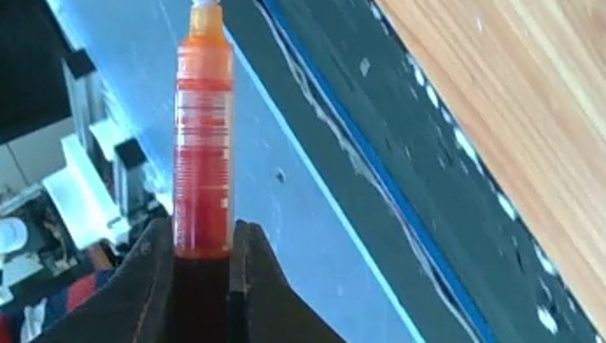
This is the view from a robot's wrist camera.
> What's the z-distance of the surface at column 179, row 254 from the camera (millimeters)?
roughly 116 mm
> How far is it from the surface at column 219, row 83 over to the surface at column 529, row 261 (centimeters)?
roughly 16.0 cm
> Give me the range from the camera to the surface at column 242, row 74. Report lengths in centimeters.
roughly 38.0 cm
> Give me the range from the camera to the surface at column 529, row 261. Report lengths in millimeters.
roughly 247 mm
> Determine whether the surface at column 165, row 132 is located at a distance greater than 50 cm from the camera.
yes
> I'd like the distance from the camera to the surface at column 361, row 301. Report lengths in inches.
roughly 15.5 in
